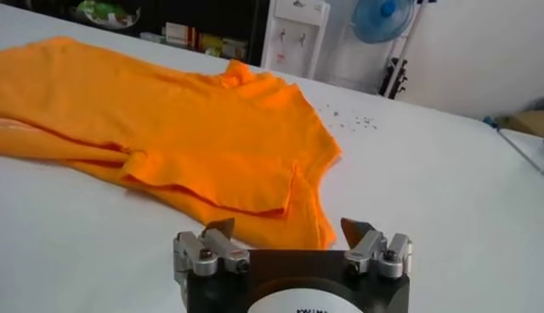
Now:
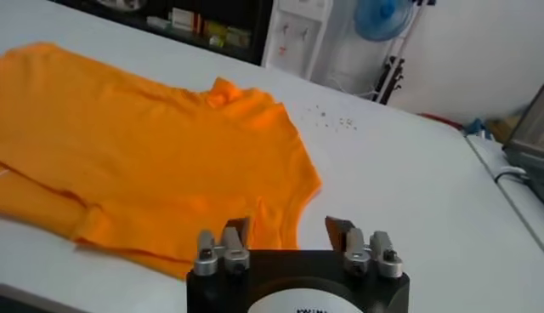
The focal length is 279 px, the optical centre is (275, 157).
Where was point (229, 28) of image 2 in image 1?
[225, 39]
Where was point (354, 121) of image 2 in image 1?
[372, 119]
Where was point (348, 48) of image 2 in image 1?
[347, 53]
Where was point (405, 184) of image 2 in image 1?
[446, 188]
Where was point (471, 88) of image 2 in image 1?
[478, 86]
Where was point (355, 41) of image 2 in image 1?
[355, 45]
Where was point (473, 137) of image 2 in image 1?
[508, 131]
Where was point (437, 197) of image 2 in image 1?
[487, 203]
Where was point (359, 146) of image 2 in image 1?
[382, 147]
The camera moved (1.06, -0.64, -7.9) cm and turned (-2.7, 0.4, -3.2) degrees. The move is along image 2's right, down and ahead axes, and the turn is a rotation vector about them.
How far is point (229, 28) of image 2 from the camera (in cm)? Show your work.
Match in image 1: (225, 39)
Lens distortion: small
Without the rotation = (225, 39) rotated by (2.7, -0.4, 3.2) degrees = (229, 20)
Parallax in y = 20 − 28 = -8 px, too small to triangulate
Depth by eye ≈ 180.7 cm
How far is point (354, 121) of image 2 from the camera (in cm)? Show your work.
Match in image 1: (372, 119)
Lens distortion: small
Without the rotation = (372, 119) rotated by (2.7, -0.4, 3.2) degrees = (373, 111)
Parallax in x = 373 − 354 = 19 px
Pixels from centre = 373 − 275 = 98 px
Depth = (focal length × move right − pixels from centre × move ahead) ÷ parallax = (279 × 1.06 − 98 × (-7.9)) ÷ 19 = (295.74 − (-774.2)) ÷ 19 = 1069.94 ÷ 19 = 56.3 cm
